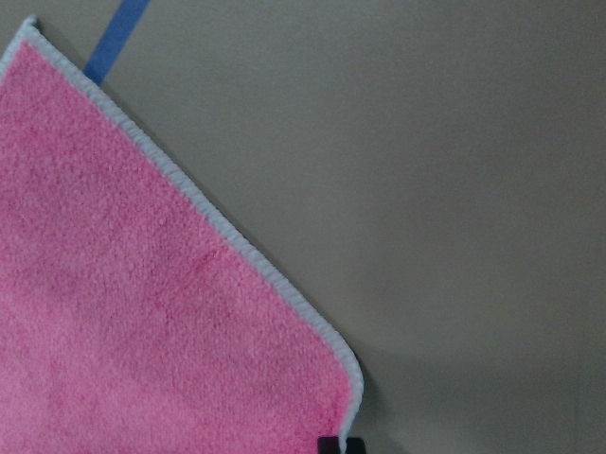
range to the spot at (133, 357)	0.204 m
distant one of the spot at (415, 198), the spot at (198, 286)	The spot at (198, 286)
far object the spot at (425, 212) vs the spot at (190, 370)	The spot at (190, 370)
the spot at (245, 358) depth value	0.189 m
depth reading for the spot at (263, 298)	0.182 m
